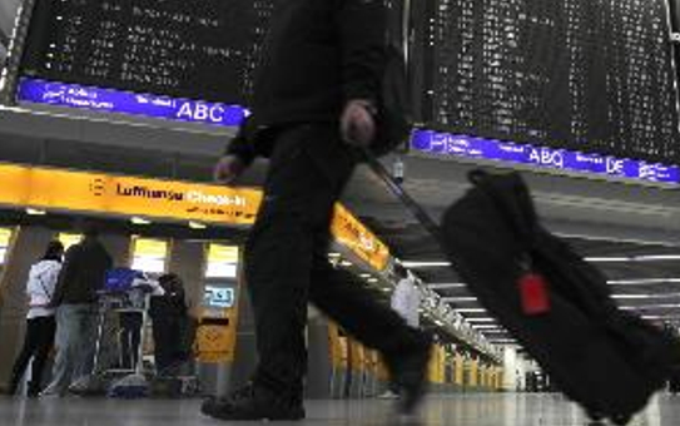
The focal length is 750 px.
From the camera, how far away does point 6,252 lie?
971cm

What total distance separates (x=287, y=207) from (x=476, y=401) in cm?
490

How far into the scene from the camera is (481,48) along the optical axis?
18.9 ft

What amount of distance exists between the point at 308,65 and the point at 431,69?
3535 mm

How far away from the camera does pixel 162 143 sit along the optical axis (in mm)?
5719

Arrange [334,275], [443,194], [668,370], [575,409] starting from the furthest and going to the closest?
[443,194], [575,409], [334,275], [668,370]

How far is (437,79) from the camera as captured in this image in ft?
18.4

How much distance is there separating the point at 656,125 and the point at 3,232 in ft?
25.8

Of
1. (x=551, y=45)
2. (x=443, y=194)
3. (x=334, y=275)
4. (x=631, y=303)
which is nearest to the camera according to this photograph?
(x=334, y=275)

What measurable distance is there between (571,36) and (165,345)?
4.90 metres

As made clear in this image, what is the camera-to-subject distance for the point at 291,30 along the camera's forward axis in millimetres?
2251

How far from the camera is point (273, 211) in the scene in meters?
2.12

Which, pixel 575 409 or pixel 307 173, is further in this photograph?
pixel 575 409

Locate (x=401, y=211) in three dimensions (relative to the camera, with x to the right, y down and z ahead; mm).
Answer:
(740, -28, 8980)

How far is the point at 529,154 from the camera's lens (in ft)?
18.3

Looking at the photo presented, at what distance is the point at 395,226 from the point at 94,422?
31.5 feet

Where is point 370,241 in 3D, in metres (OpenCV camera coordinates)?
(0.41, 0.37, 10.11)

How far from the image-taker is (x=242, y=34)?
5222 mm

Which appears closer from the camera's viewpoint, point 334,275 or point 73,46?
point 334,275

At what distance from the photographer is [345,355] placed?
12.0 metres

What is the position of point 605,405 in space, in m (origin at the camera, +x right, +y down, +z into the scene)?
(0.68, 0.49, 1.93)

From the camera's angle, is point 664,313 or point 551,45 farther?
point 664,313

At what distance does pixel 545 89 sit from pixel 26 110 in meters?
3.73
